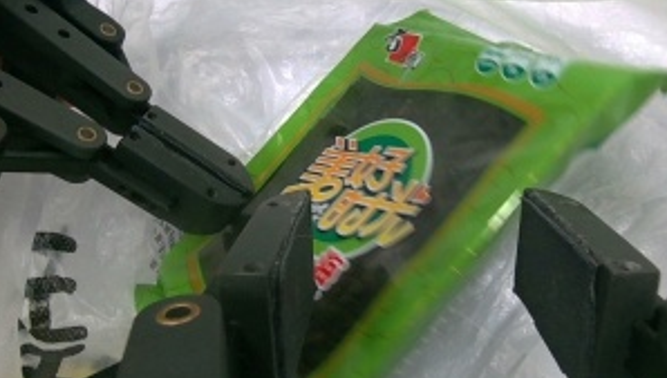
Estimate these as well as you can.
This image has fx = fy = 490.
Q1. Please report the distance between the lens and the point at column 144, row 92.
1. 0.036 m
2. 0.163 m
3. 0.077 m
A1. 2. 0.163 m

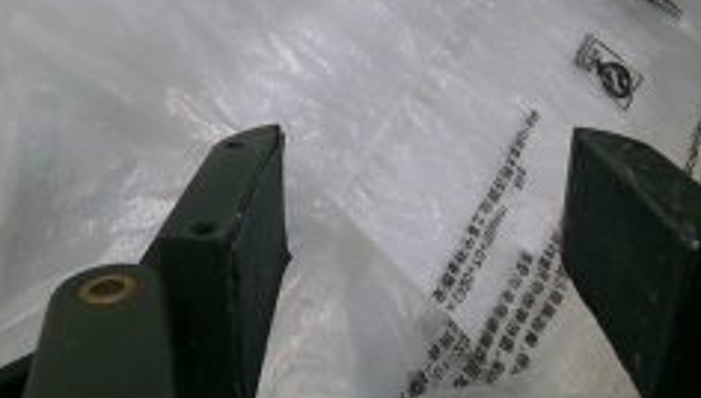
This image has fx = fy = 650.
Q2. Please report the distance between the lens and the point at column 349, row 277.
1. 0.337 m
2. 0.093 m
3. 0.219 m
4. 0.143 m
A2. 4. 0.143 m

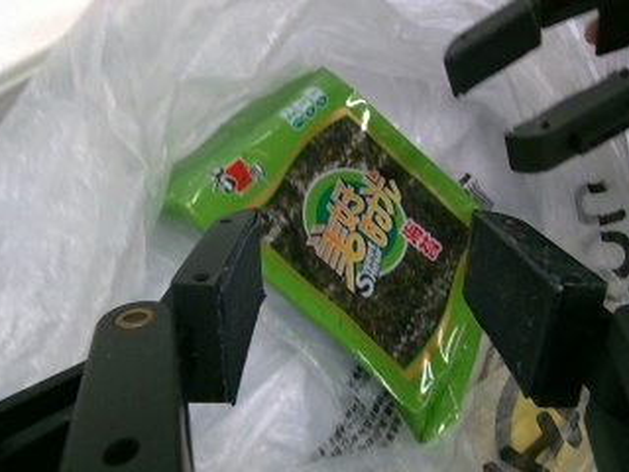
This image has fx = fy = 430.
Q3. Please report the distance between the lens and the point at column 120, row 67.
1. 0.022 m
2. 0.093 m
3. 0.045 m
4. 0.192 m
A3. 4. 0.192 m

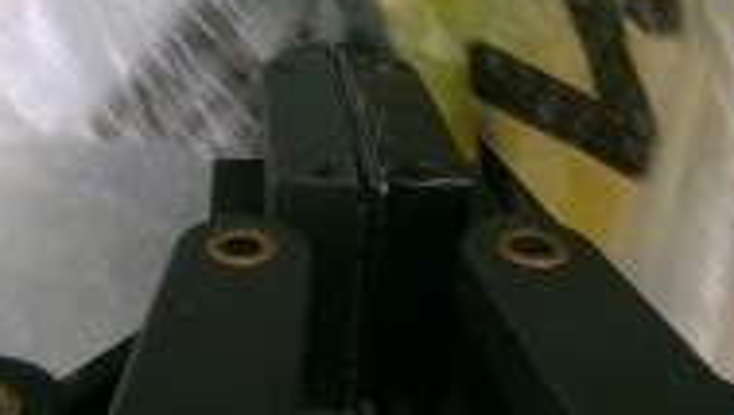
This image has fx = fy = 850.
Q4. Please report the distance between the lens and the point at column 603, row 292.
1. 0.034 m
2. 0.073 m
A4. 2. 0.073 m

